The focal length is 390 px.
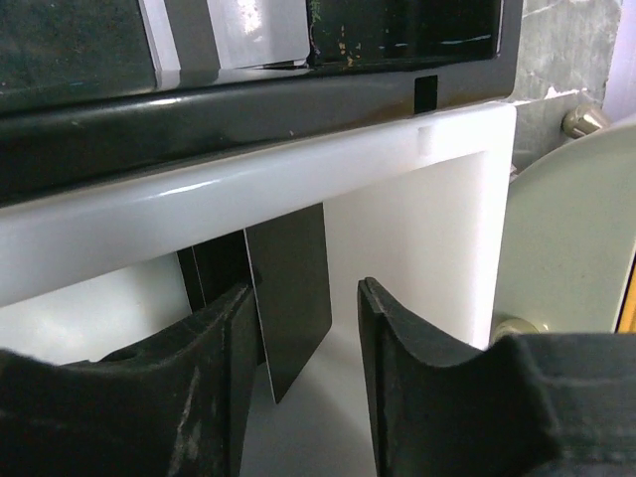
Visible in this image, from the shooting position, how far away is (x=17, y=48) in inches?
3.71

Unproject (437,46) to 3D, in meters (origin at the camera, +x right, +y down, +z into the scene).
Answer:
(0.029, -0.049, 0.100)

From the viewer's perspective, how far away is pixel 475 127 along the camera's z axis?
0.09m

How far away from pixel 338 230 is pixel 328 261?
0.02m

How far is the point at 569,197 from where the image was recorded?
162 millimetres

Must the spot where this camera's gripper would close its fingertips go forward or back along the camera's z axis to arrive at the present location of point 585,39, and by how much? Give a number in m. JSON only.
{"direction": "forward", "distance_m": 0.123}

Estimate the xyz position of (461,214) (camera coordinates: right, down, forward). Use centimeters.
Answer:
(3.8, -0.6, 10.8)

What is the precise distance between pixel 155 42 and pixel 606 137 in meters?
0.16

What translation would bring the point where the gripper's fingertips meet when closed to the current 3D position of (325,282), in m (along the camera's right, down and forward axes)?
(0.003, 0.004, 0.021)

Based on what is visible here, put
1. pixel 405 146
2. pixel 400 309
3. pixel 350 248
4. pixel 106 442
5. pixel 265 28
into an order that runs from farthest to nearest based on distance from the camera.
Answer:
pixel 350 248, pixel 265 28, pixel 400 309, pixel 405 146, pixel 106 442

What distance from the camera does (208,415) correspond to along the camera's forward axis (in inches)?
3.15

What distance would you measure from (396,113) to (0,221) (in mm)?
64

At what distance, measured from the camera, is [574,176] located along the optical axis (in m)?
0.16

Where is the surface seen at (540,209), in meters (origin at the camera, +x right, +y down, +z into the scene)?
(0.097, -0.012, 0.175)

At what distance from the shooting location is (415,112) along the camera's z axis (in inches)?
3.12

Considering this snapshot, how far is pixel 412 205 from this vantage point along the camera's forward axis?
12.1cm

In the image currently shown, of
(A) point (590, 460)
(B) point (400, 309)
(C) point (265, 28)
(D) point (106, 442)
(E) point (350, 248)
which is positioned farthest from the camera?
(E) point (350, 248)

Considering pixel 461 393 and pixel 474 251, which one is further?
pixel 474 251

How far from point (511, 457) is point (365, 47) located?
0.12 metres

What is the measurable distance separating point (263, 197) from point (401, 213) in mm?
72

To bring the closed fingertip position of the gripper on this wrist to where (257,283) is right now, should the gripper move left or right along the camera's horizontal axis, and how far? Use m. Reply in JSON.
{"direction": "left", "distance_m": 0.020}

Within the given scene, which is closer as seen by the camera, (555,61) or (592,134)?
(592,134)

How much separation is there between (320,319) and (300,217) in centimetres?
5.2

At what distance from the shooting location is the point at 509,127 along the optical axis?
0.10 metres

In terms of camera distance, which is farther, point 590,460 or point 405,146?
point 405,146

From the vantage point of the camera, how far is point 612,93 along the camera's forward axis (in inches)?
12.68

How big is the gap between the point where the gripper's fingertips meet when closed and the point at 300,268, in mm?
8
